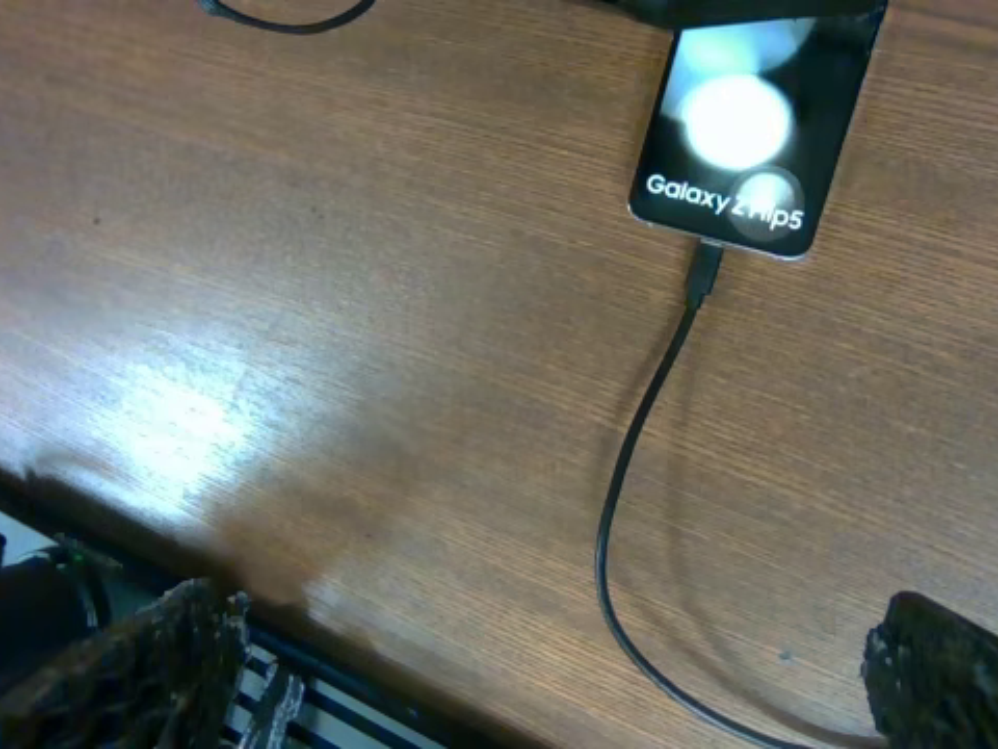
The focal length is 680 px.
Distance from the end of the fingers to the phone, please. -> 0.229 metres
